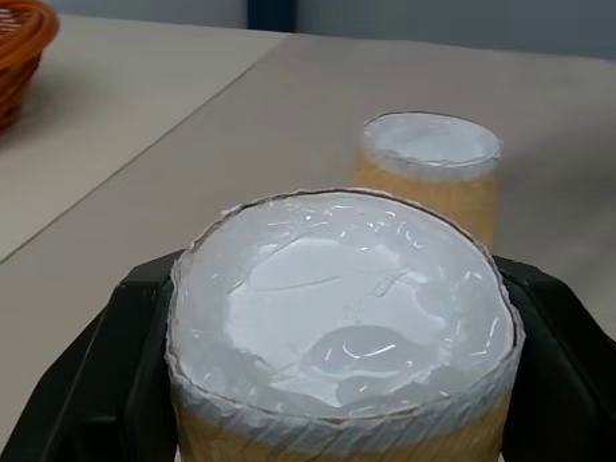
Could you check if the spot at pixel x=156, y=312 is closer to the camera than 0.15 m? yes
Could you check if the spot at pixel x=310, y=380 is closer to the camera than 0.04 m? no
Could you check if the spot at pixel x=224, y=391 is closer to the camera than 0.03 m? no
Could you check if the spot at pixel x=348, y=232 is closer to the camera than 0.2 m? yes
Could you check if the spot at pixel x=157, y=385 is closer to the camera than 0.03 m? no
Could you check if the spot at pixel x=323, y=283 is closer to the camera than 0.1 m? yes
